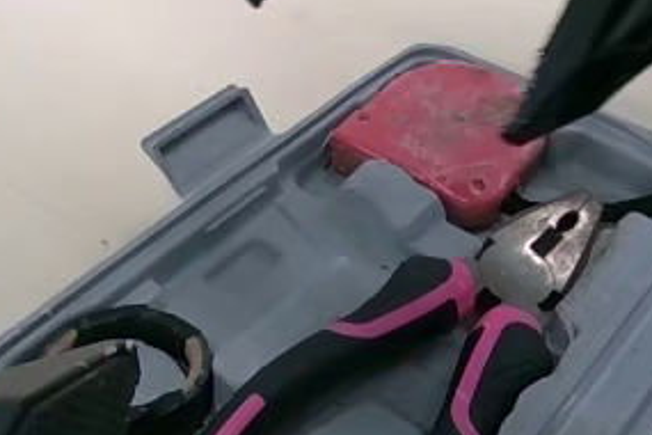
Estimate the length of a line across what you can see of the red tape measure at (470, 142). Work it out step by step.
True size ≈ 5.7 cm
Opposite edges: (371, 99), (530, 169)
Size in pixels = √((530 - 371)² + (169 - 99)²) = 174 px
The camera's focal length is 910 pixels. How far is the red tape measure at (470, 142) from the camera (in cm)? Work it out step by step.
Depth = focal length · true size / size in pixels = 910 · 5.7 / 174 = 29.8 cm
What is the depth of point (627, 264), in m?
0.25
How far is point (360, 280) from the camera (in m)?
0.25
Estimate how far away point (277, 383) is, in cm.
21.4
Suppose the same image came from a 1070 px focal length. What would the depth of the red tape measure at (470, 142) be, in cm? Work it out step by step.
Depth = focal length · true size / size in pixels = 1070 · 5.7 / 174 = 35.1 cm
